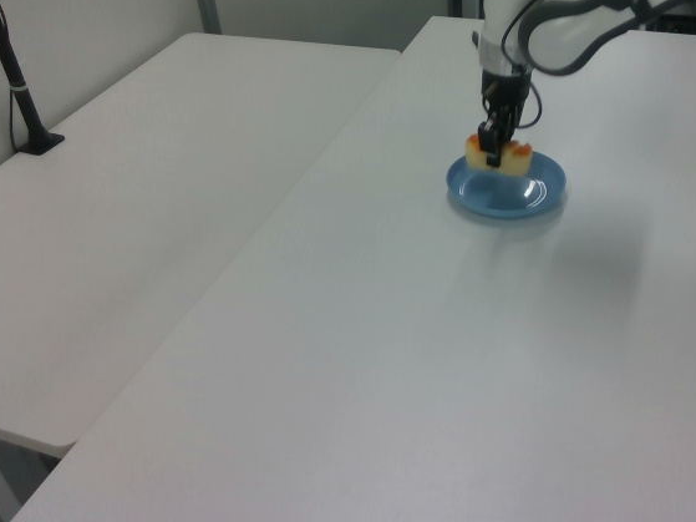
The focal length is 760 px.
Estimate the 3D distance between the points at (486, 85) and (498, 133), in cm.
8.8
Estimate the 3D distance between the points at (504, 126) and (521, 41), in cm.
20.4
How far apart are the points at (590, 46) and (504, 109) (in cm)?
23.6
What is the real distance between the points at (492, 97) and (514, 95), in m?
0.034
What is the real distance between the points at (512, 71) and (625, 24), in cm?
21.3
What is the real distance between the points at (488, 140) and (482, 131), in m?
0.019
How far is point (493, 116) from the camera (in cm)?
117.5
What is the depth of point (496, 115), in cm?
117.4
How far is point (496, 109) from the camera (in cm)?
116.7
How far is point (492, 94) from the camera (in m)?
1.156
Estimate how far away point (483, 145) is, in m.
1.206
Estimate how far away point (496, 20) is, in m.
1.076
